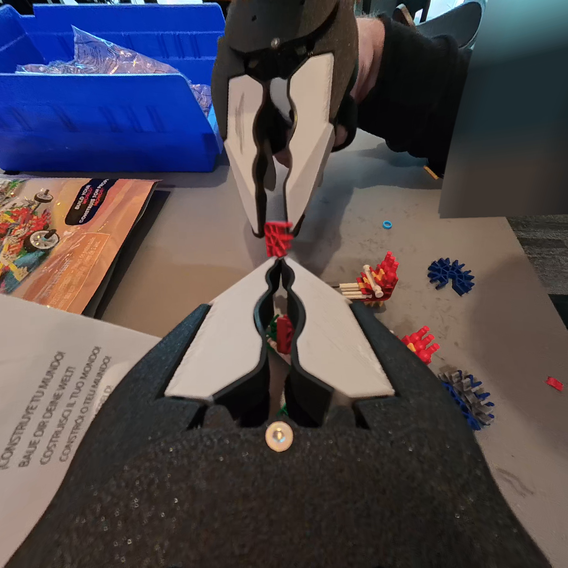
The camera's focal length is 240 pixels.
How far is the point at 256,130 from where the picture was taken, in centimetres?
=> 15.0 centimetres
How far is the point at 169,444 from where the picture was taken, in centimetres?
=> 5.0 centimetres
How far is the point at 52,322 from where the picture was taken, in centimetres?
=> 6.9 centimetres
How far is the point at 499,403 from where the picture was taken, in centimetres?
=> 17.1 centimetres
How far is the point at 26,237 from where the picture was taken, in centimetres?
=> 23.7 centimetres
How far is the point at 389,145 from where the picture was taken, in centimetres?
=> 26.9 centimetres
